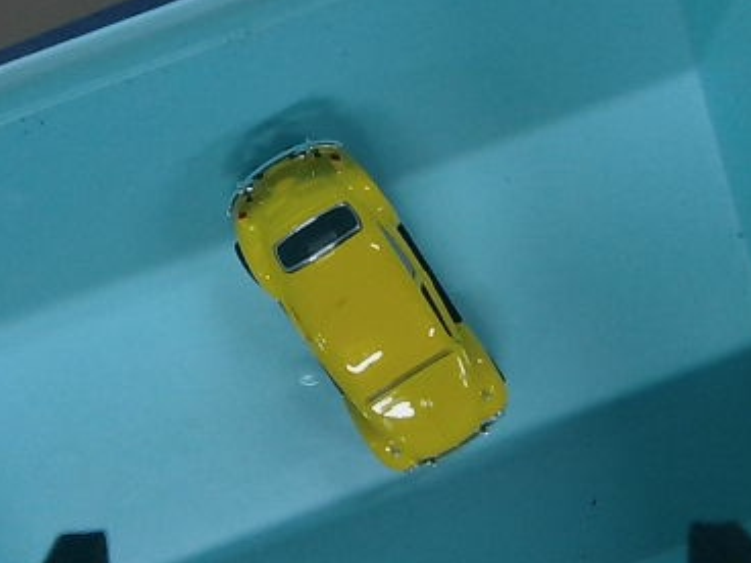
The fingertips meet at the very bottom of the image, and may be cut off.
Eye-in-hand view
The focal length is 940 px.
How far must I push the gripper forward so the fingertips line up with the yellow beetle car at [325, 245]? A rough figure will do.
11 centimetres
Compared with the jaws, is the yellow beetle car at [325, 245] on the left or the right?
Left
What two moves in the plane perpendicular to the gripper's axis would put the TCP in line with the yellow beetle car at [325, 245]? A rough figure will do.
Left by 1 centimetre; up by 4 centimetres
